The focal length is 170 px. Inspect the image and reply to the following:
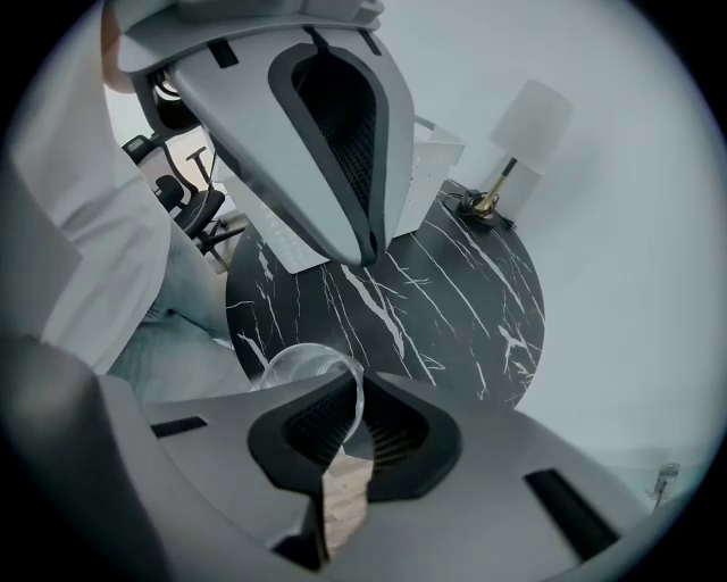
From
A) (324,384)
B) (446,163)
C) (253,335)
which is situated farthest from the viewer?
(253,335)

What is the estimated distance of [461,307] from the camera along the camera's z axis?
31.5 cm

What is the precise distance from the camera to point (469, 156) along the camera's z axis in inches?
17.92

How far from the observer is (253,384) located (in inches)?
9.24

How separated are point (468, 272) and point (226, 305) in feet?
1.695

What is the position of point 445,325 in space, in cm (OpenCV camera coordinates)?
(15.0, 6.9, 29.7)

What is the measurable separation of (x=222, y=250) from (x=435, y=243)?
5.167 ft

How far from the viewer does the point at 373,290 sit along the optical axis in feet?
1.049

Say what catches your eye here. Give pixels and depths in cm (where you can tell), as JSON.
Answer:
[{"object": "clear cup", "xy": [298, 367]}, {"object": "round black marble table", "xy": [454, 297], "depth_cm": 32.4}]

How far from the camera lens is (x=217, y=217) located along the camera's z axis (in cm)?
121.1

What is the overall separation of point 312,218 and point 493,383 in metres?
0.382

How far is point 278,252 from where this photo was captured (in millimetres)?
256

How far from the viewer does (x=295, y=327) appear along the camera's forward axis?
0.923 feet

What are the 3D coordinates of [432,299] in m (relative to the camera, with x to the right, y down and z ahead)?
(0.131, 0.021, 0.319)

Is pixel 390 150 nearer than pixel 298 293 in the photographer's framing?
Yes

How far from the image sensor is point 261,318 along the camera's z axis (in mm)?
283

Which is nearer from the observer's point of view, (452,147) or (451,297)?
(452,147)

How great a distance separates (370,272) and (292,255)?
0.149m
